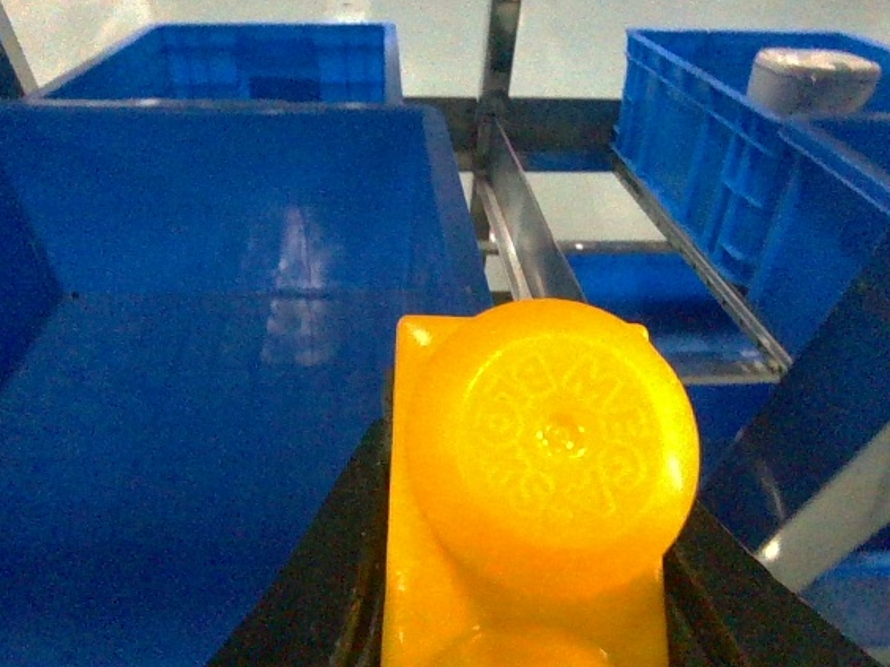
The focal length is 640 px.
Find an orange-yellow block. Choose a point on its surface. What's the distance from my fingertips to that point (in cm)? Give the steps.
Where the fingertips would meet: pixel (486, 446), depth ≈ 10.0 cm
Orange-yellow block: pixel (546, 454), depth ≈ 6.4 cm
Ahead = object depth - fingertip depth = 6.4 - 10.0 = -3.6 cm
Right of the fingertips ≈ 0.3 cm
Down from the fingertips ≈ -0.7 cm
Distance = sqrt(ahead^2 + right^2 + down^2) = sqrt((-3.6)^2 + 0.3^2 + (-0.7)^2) = 3.7 cm
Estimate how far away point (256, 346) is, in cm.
50.7
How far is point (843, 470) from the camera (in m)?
0.189
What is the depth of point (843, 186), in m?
0.452
